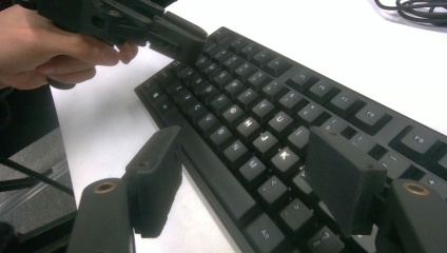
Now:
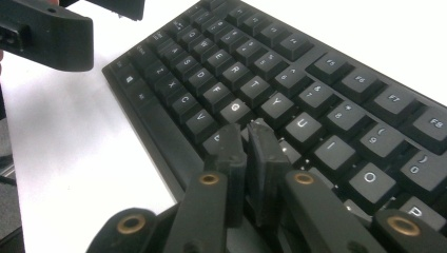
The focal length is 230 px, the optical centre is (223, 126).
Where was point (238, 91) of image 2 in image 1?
[236, 99]
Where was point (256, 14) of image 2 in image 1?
[251, 44]
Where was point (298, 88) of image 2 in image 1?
[279, 95]
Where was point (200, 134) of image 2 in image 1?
[208, 130]
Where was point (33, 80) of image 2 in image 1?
[79, 100]
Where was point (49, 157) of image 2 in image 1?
[94, 155]
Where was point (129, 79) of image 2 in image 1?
[155, 95]
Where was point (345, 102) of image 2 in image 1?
[310, 103]
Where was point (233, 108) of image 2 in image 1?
[232, 111]
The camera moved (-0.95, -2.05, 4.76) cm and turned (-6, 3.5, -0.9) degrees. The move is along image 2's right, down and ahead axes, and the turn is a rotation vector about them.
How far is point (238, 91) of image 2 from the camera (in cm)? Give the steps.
In image 1: (236, 99)
Lens distortion: small
With the camera's turn undone = (236, 99) rotated by (6, -3.5, 0.9) degrees = (223, 74)
Disparity in y = 74 − 91 = -17 px
Pixels from centre = 74 − 126 = -52 px
Depth = (focal length × move down − pixels from centre × move ahead) ÷ disparity = (230 × (-2.05) − (-52) × 4.76) ÷ (-17) = (-471.5 − (-247.52)) ÷ (-17) = -223.98 ÷ (-17) = 13.2 cm
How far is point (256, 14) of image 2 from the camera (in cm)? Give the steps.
In image 1: (251, 44)
Lens distortion: small
With the camera's turn undone = (251, 44) rotated by (6, -3.5, 0.9) degrees = (239, 17)
Disparity in x = 239 − 256 = -17 px
Pixels from centre = 239 − 223 = 16 px
Depth = (focal length × move right − pixels from centre × move ahead) ÷ disparity = (230 × (-0.95) − 16 × 4.76) ÷ (-17) = (-218.5 − 76.16) ÷ (-17) = -294.66 ÷ (-17) = 17.3 cm
